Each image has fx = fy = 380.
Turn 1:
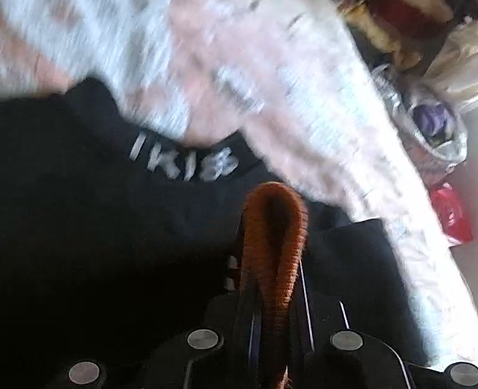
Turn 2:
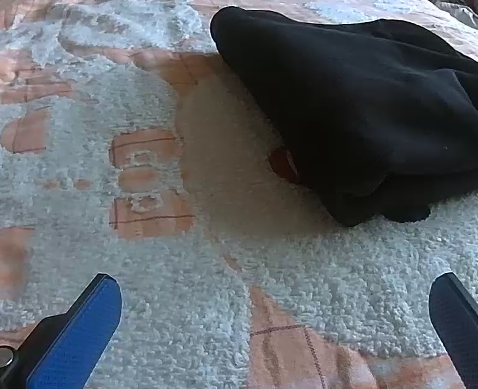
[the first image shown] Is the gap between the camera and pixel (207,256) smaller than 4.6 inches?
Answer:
nope
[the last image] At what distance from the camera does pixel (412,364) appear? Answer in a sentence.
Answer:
Pixel (412,364) appears at a camera distance of 5.7 inches.
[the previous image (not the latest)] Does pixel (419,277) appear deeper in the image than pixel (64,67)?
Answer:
yep
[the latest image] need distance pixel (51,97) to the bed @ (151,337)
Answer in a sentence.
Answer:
The distance separating pixel (51,97) and the bed @ (151,337) is roughly 9.3 inches.
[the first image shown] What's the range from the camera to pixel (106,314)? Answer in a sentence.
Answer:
From the lens, pixel (106,314) is about 6.8 inches away.
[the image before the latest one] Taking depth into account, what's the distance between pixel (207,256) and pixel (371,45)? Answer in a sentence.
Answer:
Taking depth into account, pixel (207,256) and pixel (371,45) are 62.5 inches apart.
